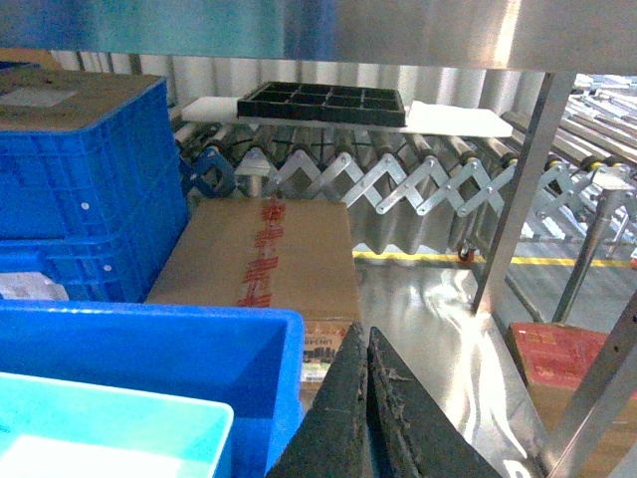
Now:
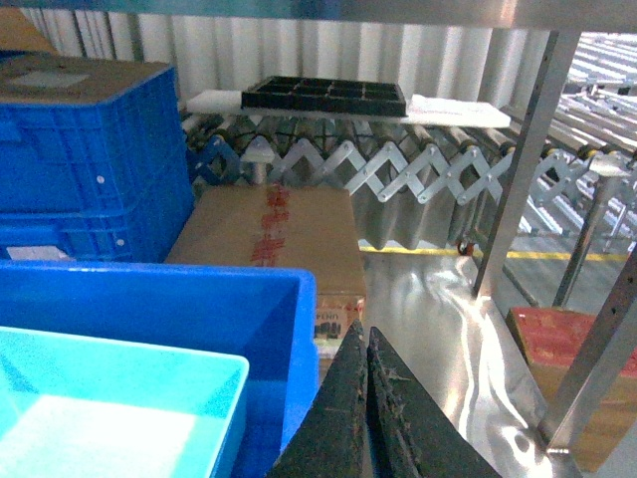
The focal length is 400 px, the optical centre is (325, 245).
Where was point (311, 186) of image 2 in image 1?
[307, 199]
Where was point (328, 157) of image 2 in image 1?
[325, 169]
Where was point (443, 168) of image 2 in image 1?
[442, 181]
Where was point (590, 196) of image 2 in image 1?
[593, 209]
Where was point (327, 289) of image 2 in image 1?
[321, 314]
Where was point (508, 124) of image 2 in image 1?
[510, 134]
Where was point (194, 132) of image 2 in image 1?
[189, 142]
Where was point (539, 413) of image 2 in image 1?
[538, 443]
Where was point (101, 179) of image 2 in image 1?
[85, 206]
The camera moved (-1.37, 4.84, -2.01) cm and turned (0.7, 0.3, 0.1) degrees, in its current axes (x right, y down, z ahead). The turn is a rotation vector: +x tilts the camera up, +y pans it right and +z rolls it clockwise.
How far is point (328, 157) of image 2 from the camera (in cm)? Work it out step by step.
Same point in image 1: (325, 169)
Lens distortion: small
Without the rotation = (325, 169) rotated by (-0.7, -0.3, -0.1) degrees = (323, 174)
Parallax in y = 174 - 157 = 17 px
Pixels from centre = 174 - 245 = -71 px
Depth = (focal length * move down - pixels from centre * move ahead) / parallax = (400 * 4.84 - (-71) * (-2.01)) / 17 = (1936 - 142.71) / 17 = 1793.29 / 17 = 105.5 cm
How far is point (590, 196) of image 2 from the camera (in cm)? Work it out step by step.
Same point in image 1: (593, 209)
Lens distortion: small
Without the rotation = (593, 209) rotated by (-0.7, -0.3, -0.1) degrees = (590, 214)
Parallax in y = 214 - 196 = 18 px
Pixels from centre = 214 - 245 = -31 px
Depth = (focal length * move down - pixels from centre * move ahead) / parallax = (400 * 4.84 - (-31) * (-2.01)) / 18 = (1936 - 62.31) / 18 = 1873.69 / 18 = 104.1 cm
